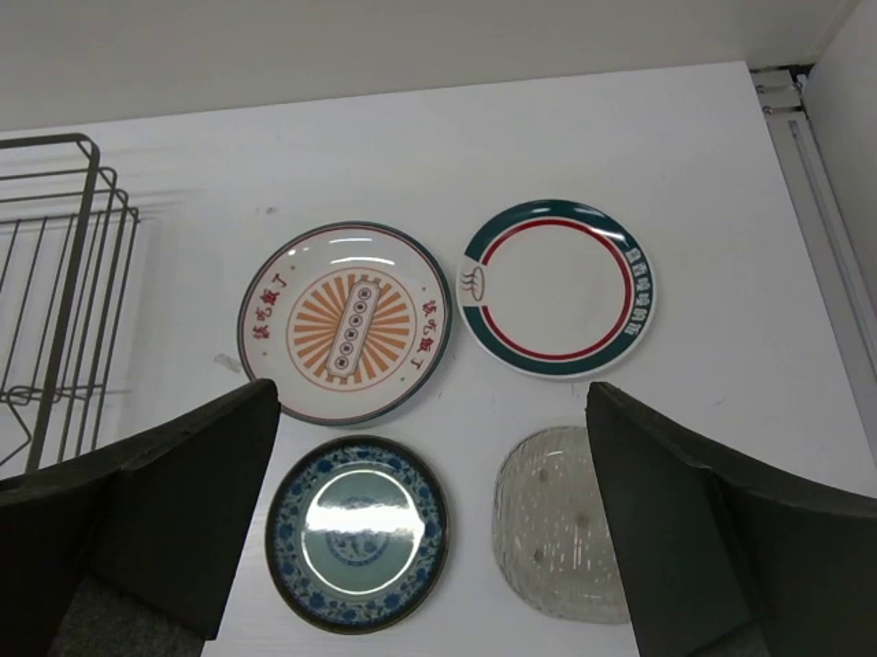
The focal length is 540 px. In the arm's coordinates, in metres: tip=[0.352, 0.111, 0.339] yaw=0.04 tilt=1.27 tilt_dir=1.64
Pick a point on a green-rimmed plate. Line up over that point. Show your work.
Green-rimmed plate: at (555, 284)
Going straight down, the gripper lands at: (489, 496)
Offset right in the picture ≈ 0.068 m
Offset up in the picture ≈ 0.190 m
Picture right, in the arm's axes = (cos(yaw), sin(yaw)) = (cos(0.04), sin(0.04)) = (0.999, 0.040)
Picture up, in the arm's axes = (-sin(yaw), cos(yaw)) = (-0.040, 0.999)
Move = offset right * picture right + offset up * picture up = 0.068 * (0.999, 0.040) + 0.190 * (-0.040, 0.999) = (0.060, 0.193) m
Target = tip + move = (0.352, 0.111) + (0.060, 0.193) = (0.412, 0.304) m
Distance to move = sqrt(0.060^2 + 0.193^2) = 0.202 m
Lined up before the move (within 0.02 m)? 0.202 >= 0.02, so no
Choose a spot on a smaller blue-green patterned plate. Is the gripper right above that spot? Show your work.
Smaller blue-green patterned plate: at (358, 516)
Going straight down, the gripper lands at: (489, 496)
Offset right in the picture ≈ -0.109 m
Offset up in the picture ≈ -0.016 m
Picture right, in the arm's axes = (cos(yaw), sin(yaw)) = (cos(0.04), sin(0.04)) = (0.999, 0.040)
Picture up, in the arm's axes = (-sin(yaw), cos(yaw)) = (-0.040, 0.999)
Move = offset right * picture right + offset up * picture up = -0.109 * (0.999, 0.040) + (-0.016) * (-0.040, 0.999) = (-0.108, -0.020) m
Target = tip + move = (0.352, 0.111) + (-0.108, -0.020) = (0.244, 0.091) m
Distance to move = sqrt((-0.108)^2 + (-0.020)^2) = 0.110 m
Lined up (within 0.02 m)? 0.110 >= 0.02, so no
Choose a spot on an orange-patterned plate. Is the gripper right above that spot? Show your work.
Orange-patterned plate: at (346, 315)
Going straight down, the gripper lands at: (489, 496)
Offset right in the picture ≈ -0.131 m
Offset up in the picture ≈ 0.166 m
Picture right, in the arm's axes = (cos(yaw), sin(yaw)) = (cos(0.04), sin(0.04)) = (0.999, 0.040)
Picture up, in the arm's axes = (-sin(yaw), cos(yaw)) = (-0.040, 0.999)
Move = offset right * picture right + offset up * picture up = -0.131 * (0.999, 0.040) + 0.166 * (-0.040, 0.999) = (-0.138, 0.161) m
Target = tip + move = (0.352, 0.111) + (-0.138, 0.161) = (0.214, 0.272) m
Distance to move = sqrt((-0.138)^2 + 0.161^2) = 0.212 m
Lined up (within 0.02 m)? 0.212 >= 0.02, so no
